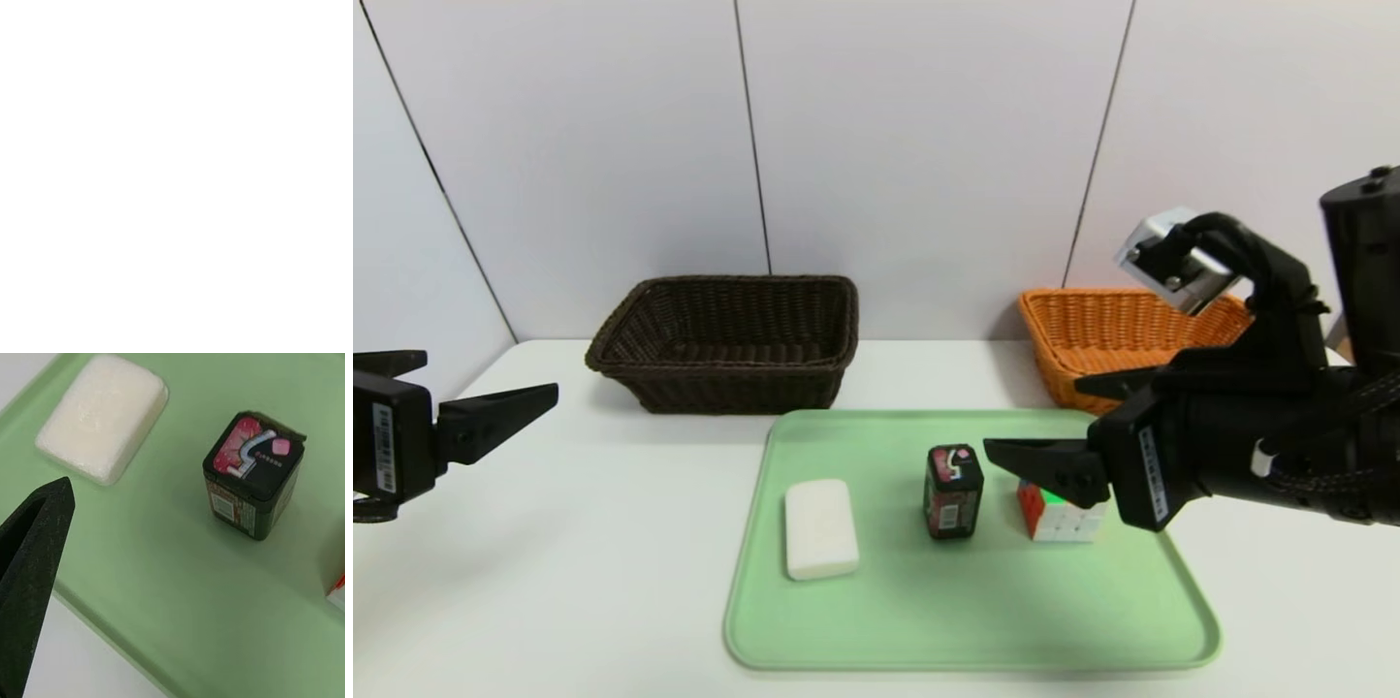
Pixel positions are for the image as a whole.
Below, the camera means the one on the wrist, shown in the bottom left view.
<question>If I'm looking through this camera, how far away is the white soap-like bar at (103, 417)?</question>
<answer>12.5 inches</answer>
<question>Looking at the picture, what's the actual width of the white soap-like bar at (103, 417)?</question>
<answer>2.5 inches</answer>
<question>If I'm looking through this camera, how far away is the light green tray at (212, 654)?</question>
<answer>11.4 inches</answer>
